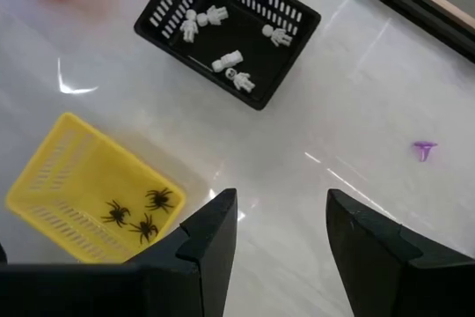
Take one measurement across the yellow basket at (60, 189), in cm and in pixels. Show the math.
Real size ≈ 11.6 cm
Edges: (61, 246), (129, 151)
Size in pixels = √((129 - 61)² + (246 - 151)²) = 117 px
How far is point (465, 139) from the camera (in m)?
0.32
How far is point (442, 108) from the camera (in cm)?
32.4
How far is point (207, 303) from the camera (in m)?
0.06
